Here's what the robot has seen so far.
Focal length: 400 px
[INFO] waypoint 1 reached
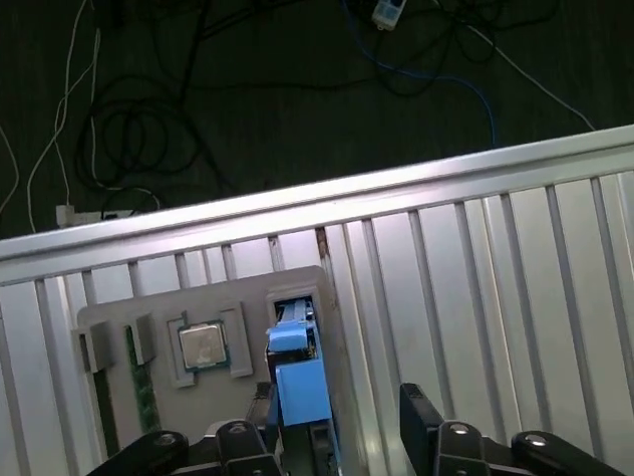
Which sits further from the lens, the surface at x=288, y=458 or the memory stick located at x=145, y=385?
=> the memory stick located at x=145, y=385
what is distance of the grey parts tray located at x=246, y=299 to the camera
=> ~32.4 centimeters
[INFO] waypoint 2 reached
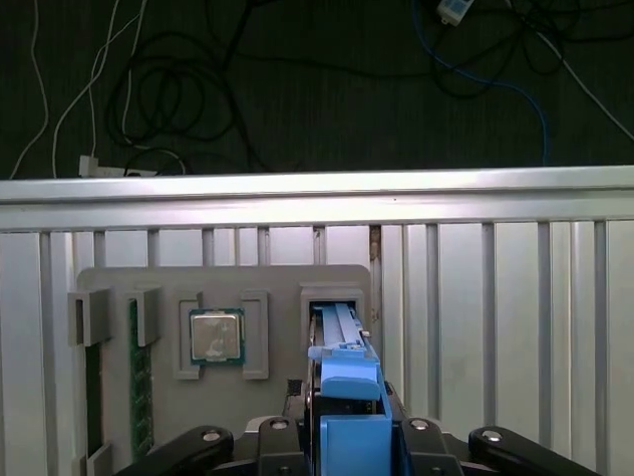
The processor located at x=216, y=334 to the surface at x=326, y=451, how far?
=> ~16.6 centimeters
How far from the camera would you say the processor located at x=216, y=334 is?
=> ~26.4 centimeters
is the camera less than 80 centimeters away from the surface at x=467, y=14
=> no
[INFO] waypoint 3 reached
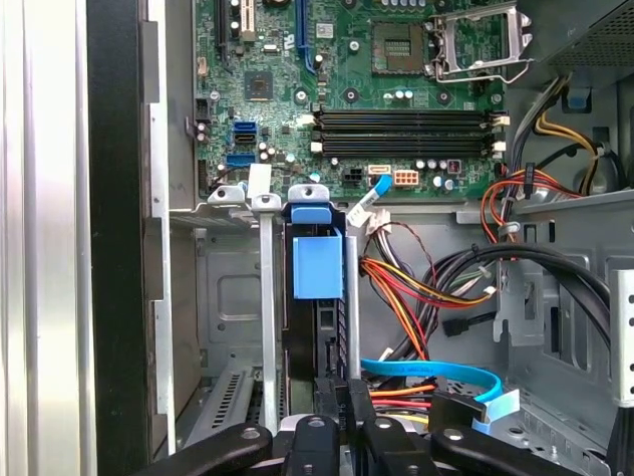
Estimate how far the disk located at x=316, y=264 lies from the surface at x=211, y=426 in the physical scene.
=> ~11.3 centimeters
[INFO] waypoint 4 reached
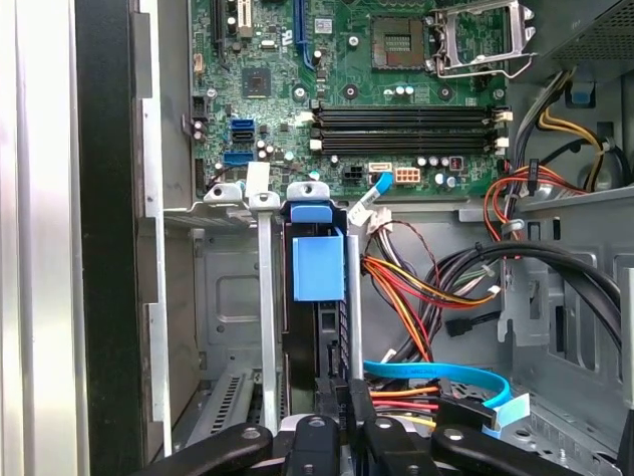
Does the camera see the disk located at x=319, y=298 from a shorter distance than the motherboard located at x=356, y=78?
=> yes
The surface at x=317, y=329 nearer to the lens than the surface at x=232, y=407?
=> yes
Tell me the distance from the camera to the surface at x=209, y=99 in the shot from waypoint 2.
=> ~112.0 centimeters
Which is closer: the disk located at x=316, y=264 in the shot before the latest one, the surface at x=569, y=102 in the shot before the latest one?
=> the disk located at x=316, y=264 in the shot before the latest one
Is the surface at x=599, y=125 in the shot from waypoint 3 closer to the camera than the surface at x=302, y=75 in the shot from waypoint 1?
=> yes
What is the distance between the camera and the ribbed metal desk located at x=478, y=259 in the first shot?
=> ~33.7 centimeters
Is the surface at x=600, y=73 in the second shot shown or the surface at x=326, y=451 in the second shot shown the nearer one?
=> the surface at x=326, y=451 in the second shot shown
